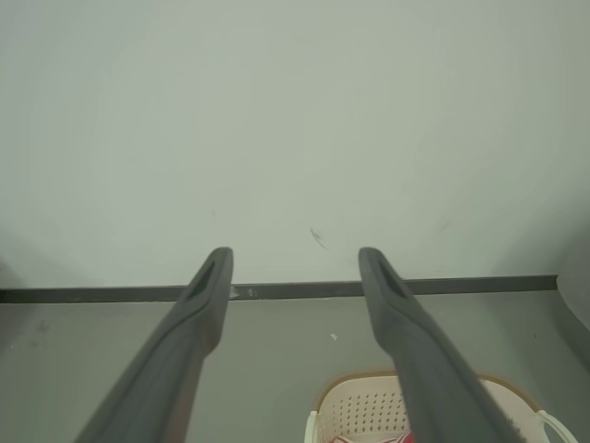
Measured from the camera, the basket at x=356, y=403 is 45 cm away.
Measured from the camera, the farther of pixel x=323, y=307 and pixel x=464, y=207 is pixel x=323, y=307.
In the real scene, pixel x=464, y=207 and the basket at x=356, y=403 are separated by 42 cm, point to point.
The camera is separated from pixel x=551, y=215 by 62 cm.
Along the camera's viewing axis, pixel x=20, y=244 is 68 cm out.
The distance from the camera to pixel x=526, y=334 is 64 cm.
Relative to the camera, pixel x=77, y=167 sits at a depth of 58 cm.
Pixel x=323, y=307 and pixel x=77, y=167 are 57 cm apart.
